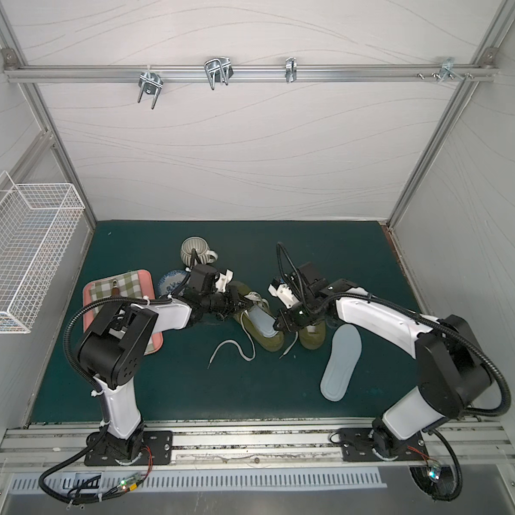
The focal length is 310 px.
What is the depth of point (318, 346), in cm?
89.4
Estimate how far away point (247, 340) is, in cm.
91.7
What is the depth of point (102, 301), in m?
0.501
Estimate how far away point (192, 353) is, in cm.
89.8
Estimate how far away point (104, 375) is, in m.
0.494
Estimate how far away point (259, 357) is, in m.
0.897
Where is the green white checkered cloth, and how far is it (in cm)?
(129, 285), 103.7 cm
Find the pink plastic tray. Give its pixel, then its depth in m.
(146, 278), 1.063 m
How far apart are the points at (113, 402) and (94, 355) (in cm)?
11.7
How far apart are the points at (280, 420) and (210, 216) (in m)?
0.749
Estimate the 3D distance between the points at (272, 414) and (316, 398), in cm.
12.5
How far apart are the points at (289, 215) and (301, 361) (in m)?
0.560
